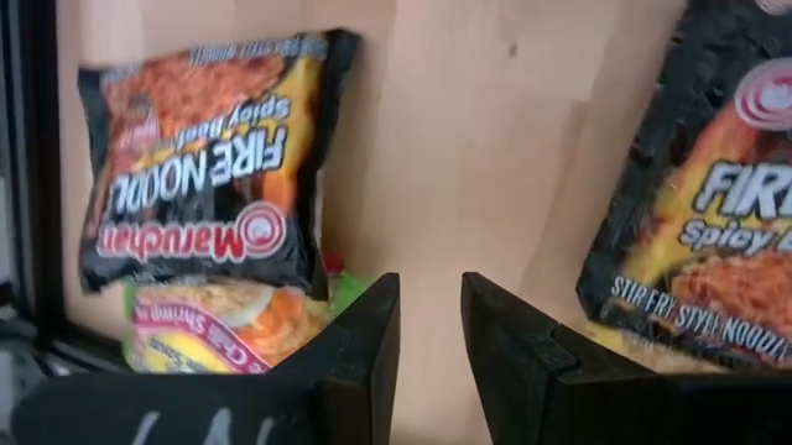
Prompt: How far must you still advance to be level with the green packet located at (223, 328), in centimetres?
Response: About 7.4 centimetres, forward only.

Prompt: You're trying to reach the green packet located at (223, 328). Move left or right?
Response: Left, as far as I can tell.

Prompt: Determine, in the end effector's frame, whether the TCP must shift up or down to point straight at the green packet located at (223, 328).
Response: Move down.

